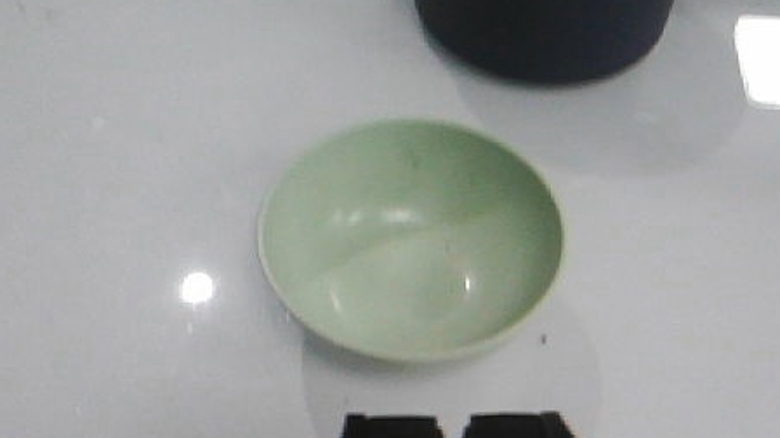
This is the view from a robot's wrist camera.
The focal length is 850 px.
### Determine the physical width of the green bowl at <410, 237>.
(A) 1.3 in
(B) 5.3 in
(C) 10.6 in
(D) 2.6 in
(B) 5.3 in

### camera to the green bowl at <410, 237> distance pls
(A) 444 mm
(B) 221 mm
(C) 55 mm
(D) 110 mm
(A) 444 mm

